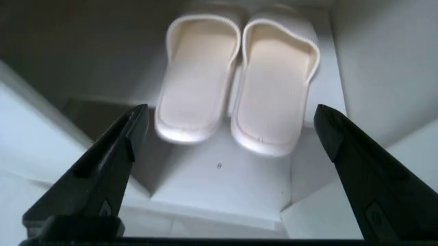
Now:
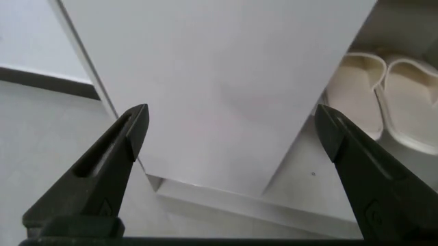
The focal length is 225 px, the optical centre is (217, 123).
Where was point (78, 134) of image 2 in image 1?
out of view
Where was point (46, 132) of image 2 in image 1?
out of view
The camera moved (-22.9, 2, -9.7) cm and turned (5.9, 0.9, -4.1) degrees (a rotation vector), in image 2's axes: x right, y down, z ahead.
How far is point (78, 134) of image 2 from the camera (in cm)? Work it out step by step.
In image 1: out of view, so can't triangulate
Estimated depth ≈ 69.8 cm
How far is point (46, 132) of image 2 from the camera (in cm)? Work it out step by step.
In image 1: out of view, so can't triangulate
Estimated depth ≈ 71.7 cm
